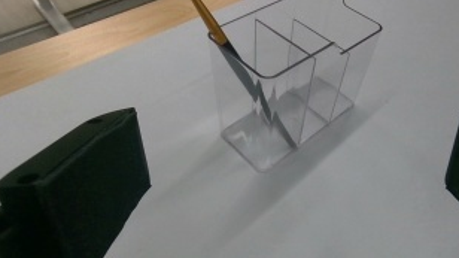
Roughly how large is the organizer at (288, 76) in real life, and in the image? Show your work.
Real span ~ 14.3 cm
Edge pixels: (219, 117), (358, 12)
Span in the image = sqrt((358 - 219)**2 + (117 - 12)**2) = 174 px
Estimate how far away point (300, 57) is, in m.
0.217
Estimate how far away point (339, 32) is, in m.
0.283
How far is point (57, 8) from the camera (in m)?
1.515
